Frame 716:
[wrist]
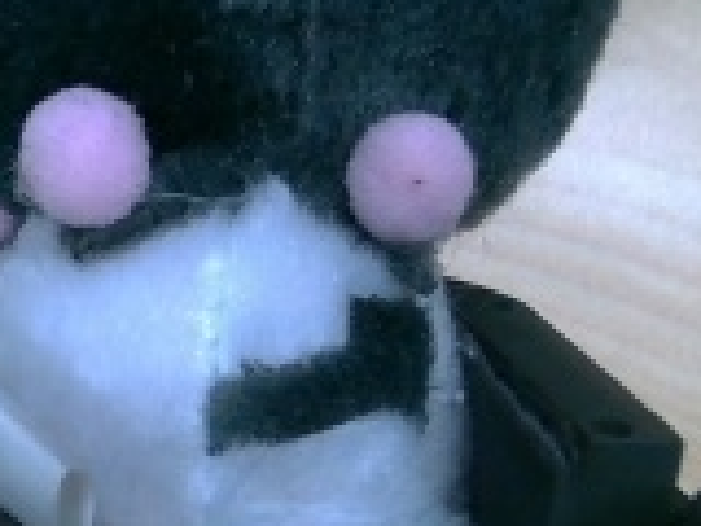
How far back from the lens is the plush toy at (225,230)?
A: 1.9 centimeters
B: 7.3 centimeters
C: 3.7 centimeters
B
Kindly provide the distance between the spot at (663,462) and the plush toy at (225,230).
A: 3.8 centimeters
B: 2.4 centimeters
A
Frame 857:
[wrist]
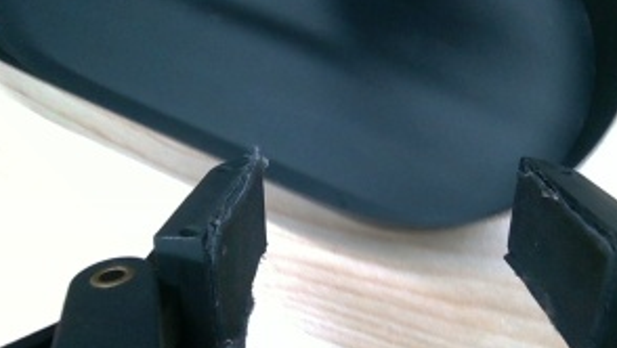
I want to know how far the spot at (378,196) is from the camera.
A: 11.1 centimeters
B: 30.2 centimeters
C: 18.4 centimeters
C
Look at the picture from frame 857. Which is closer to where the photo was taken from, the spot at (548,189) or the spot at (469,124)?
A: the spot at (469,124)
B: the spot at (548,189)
B
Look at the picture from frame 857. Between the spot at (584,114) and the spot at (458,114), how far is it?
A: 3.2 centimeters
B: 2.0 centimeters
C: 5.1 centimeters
C
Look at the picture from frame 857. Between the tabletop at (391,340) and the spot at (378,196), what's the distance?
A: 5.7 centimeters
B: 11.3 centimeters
A
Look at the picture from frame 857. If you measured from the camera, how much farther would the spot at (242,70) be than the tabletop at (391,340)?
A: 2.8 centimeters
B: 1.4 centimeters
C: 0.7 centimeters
A
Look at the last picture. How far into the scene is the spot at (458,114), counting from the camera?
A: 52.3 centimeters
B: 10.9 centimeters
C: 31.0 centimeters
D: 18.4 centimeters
D
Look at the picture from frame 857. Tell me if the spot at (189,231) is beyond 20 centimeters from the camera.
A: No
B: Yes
A
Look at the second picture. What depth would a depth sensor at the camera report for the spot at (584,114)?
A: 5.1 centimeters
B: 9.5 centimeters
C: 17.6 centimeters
C
